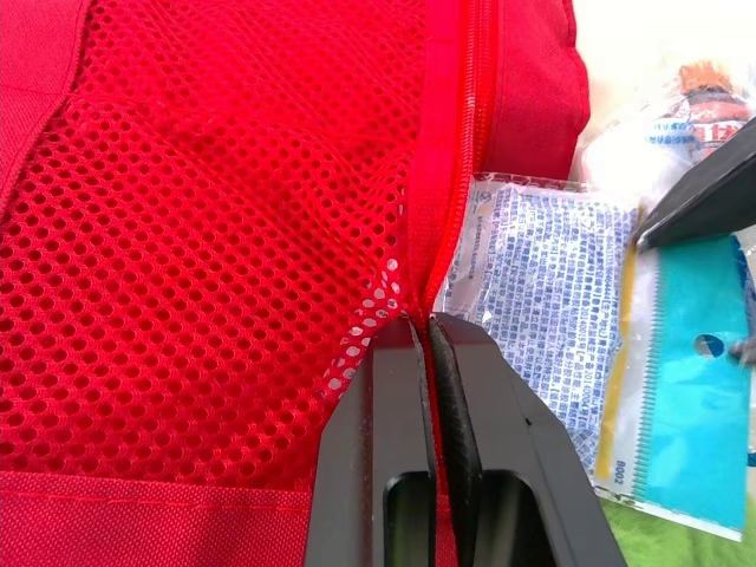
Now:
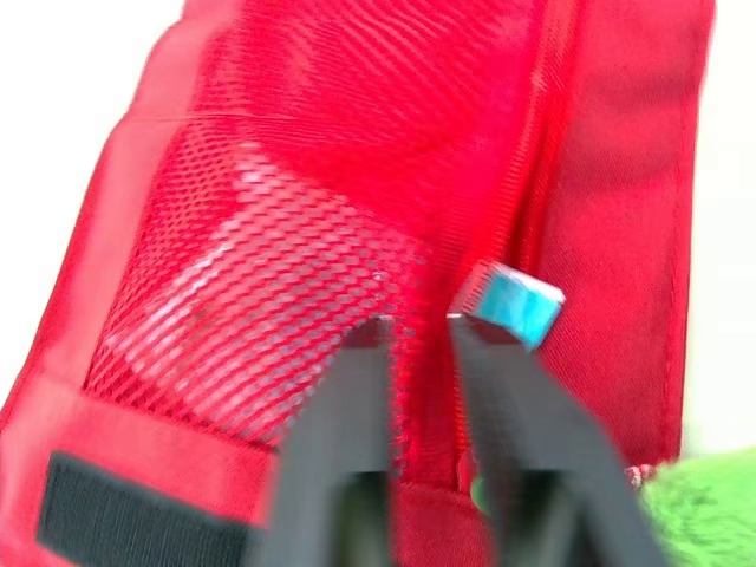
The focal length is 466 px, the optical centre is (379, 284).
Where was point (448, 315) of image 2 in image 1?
moved
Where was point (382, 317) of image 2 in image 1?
moved
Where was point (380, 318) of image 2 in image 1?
moved
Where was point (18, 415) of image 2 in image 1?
out of view
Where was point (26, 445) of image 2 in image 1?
out of view
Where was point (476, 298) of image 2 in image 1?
moved
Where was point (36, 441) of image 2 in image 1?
out of view
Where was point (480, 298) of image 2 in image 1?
moved
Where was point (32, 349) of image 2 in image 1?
out of view
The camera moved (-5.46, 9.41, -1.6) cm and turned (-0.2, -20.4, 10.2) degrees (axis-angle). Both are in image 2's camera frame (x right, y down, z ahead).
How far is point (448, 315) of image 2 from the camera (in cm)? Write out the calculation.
In image 1: it moved, so can't triangulate
Estimated depth ≈ 11.1 cm
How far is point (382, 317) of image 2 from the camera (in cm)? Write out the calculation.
In image 1: it moved, so can't triangulate
Estimated depth ≈ 10.9 cm
